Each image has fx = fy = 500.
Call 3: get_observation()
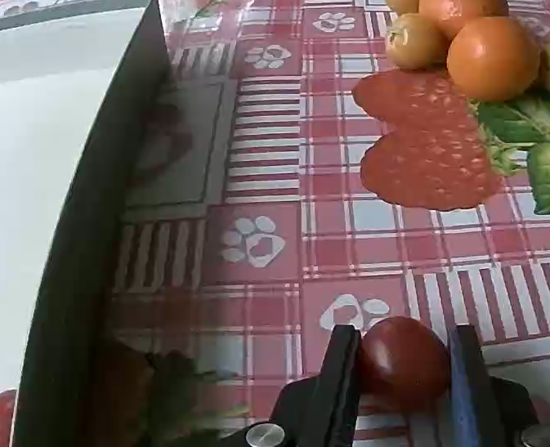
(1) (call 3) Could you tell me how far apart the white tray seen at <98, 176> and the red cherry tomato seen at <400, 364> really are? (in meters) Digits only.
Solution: 0.100
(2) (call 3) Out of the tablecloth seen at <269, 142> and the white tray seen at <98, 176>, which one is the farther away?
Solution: tablecloth
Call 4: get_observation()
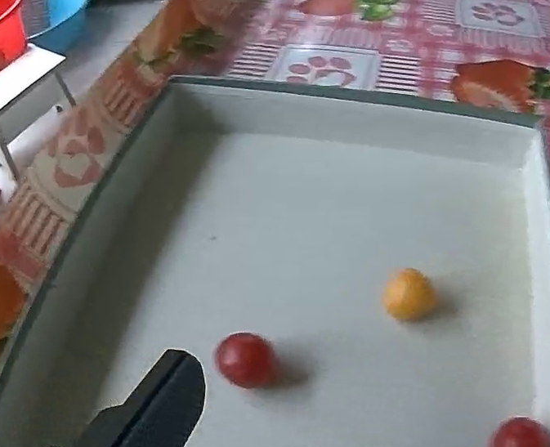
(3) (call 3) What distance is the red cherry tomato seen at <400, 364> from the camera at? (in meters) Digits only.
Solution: 0.107
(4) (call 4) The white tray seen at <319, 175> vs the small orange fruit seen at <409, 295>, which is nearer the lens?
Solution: small orange fruit
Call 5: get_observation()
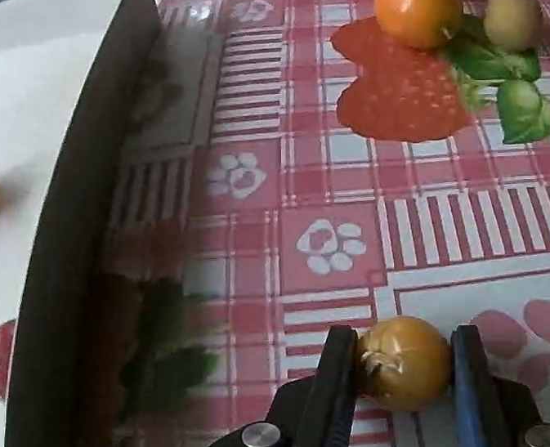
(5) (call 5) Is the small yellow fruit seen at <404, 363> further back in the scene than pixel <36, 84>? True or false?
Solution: False
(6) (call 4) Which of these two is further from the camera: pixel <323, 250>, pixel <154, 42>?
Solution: pixel <154, 42>
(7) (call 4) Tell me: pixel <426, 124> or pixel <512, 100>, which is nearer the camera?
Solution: pixel <426, 124>
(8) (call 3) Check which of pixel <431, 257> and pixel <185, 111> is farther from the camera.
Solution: pixel <185, 111>
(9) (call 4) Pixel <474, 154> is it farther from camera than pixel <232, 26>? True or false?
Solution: False
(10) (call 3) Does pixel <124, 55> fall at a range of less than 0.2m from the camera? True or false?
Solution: True
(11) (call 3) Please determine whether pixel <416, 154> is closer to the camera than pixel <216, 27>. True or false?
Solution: True
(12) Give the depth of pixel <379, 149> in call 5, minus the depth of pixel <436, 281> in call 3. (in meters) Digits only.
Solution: 0.025
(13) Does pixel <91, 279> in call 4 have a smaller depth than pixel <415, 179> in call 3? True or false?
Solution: False
